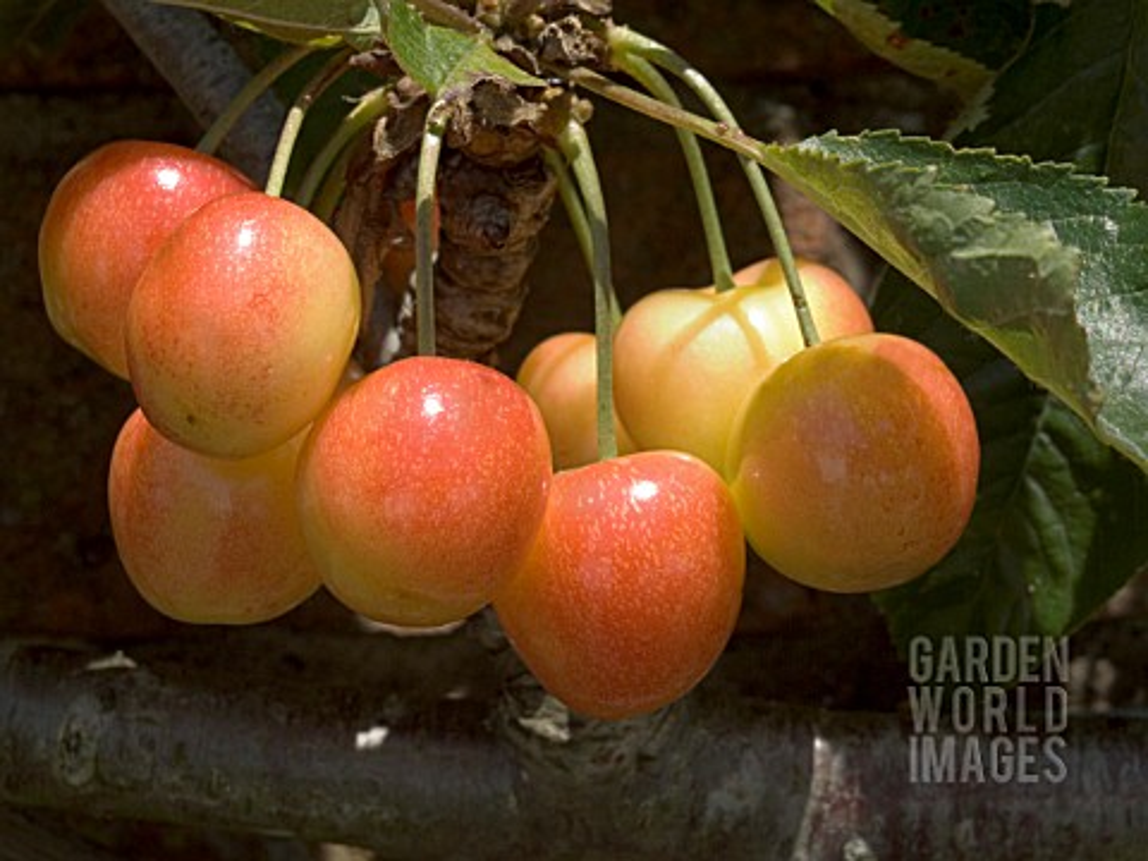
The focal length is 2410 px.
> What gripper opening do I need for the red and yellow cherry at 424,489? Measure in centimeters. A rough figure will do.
2cm.
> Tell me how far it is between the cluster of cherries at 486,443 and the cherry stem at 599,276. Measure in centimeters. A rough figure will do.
3cm.
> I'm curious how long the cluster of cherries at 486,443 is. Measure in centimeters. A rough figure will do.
8cm.
